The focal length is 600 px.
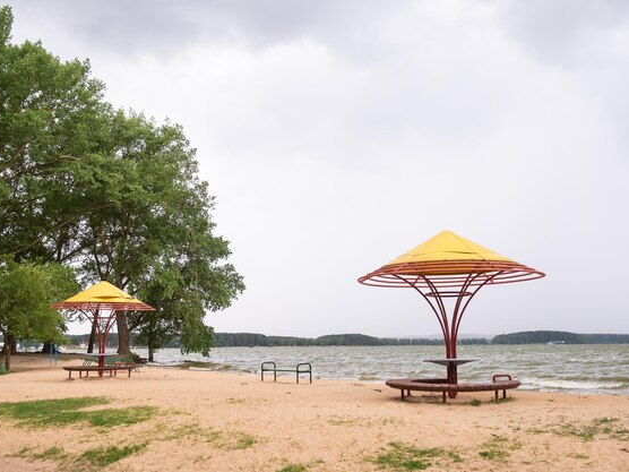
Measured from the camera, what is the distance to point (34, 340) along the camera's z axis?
2571 centimetres

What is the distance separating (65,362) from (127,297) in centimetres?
1488

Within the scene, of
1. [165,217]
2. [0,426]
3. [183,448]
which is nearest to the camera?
[183,448]

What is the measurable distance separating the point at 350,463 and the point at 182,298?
3074 cm

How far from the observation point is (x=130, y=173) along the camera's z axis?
34.2 m

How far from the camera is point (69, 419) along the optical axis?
35.0 feet

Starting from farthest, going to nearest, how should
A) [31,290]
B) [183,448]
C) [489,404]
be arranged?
[31,290] → [489,404] → [183,448]

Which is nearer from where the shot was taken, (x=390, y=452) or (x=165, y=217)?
(x=390, y=452)

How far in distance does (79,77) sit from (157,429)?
32.1m

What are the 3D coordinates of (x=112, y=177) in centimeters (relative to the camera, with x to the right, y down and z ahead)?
(-1169, -340, 3430)

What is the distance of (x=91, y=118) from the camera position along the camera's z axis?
3514cm

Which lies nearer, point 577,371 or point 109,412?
point 109,412

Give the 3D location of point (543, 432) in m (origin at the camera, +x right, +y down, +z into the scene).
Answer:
(3.24, 2.78, 8.52)

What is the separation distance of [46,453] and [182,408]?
12.5 feet

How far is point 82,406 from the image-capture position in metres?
12.6

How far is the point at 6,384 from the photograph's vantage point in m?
18.8

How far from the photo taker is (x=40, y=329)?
24480 millimetres

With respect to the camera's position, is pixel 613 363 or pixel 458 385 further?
pixel 613 363

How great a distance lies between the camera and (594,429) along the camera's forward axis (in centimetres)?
881

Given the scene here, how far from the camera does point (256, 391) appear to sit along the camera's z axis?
16530 mm

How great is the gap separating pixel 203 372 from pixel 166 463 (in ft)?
70.6

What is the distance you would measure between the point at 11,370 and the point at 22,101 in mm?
15130

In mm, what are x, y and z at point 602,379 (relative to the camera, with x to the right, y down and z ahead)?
(13686, 6835, 28727)
